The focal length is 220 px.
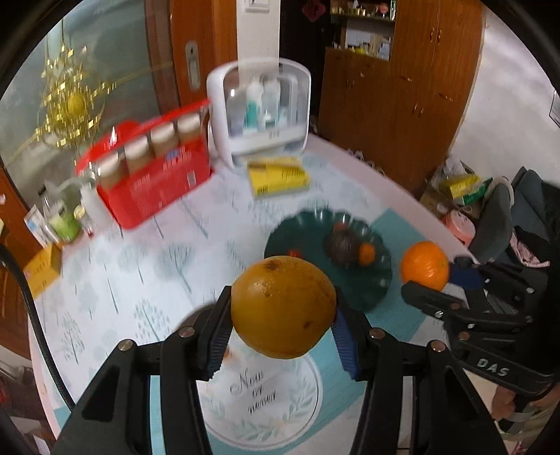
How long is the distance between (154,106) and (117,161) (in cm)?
28.7

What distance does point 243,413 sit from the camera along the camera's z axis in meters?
0.232

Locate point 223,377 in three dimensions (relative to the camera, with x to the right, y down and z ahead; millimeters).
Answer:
(-83, 210, 267)

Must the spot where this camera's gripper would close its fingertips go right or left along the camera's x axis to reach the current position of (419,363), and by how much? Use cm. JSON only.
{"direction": "right", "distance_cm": 5.2}

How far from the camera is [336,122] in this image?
75.59 inches

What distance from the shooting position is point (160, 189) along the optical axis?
1.410 ft

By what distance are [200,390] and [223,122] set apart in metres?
0.529

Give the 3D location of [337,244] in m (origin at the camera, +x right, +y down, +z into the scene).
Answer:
(0.101, 0.012, 0.360)

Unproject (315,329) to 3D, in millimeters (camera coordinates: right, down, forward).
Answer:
(16, 40, 87)

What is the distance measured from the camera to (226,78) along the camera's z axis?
375 mm

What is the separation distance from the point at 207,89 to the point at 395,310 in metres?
0.634

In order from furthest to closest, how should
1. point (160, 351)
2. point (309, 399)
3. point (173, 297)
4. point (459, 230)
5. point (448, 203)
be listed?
point (448, 203), point (459, 230), point (173, 297), point (309, 399), point (160, 351)

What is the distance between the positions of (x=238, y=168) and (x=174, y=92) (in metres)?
0.310

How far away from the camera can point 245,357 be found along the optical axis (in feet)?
0.946

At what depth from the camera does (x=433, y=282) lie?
0.127 meters

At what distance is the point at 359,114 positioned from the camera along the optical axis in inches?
65.10

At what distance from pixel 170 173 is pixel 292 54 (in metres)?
2.516

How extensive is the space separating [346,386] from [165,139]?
56.0 centimetres

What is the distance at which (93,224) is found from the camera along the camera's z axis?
0.424 metres

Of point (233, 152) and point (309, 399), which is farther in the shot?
point (233, 152)

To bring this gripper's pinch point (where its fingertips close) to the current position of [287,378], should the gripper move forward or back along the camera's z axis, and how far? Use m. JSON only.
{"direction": "forward", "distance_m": 0.140}

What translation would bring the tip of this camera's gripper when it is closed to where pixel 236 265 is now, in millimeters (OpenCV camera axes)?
(-78, 17, 259)

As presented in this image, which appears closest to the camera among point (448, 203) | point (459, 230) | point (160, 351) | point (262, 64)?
point (160, 351)

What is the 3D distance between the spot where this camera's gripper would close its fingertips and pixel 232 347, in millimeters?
228

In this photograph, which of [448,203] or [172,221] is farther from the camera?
[448,203]

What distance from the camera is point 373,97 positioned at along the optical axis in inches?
56.88
